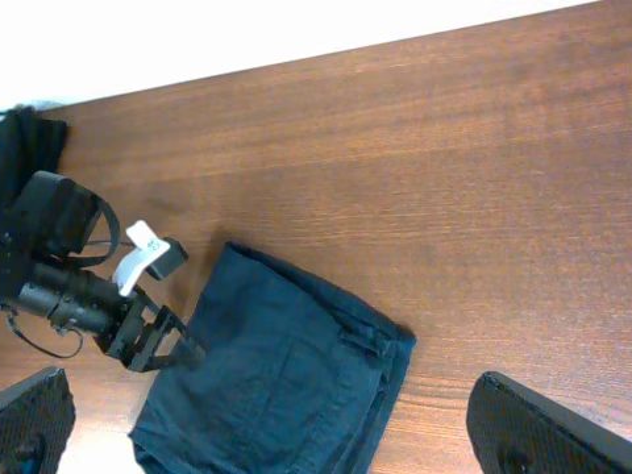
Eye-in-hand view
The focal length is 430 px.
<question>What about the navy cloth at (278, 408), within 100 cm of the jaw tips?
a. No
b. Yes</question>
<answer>b</answer>
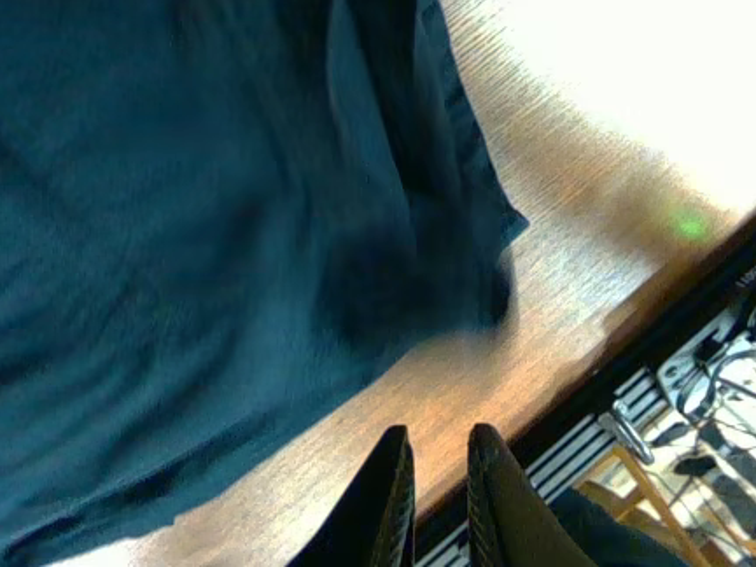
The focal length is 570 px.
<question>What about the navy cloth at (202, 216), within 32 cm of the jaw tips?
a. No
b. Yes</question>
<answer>b</answer>
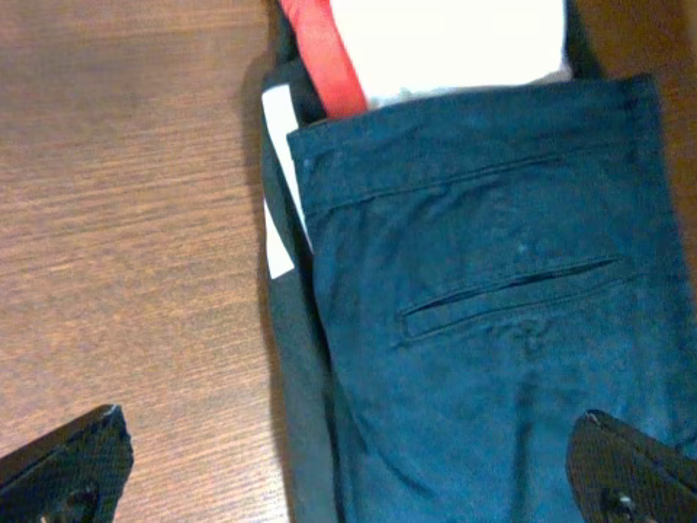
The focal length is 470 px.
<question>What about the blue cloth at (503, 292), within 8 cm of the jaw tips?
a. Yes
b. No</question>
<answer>b</answer>
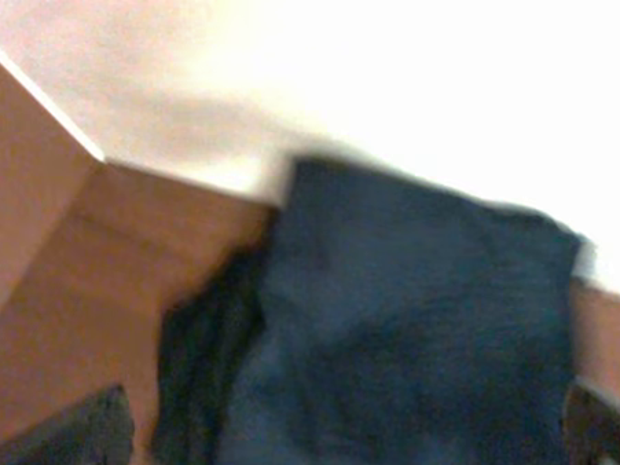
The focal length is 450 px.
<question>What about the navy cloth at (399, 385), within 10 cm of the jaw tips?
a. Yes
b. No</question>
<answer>b</answer>
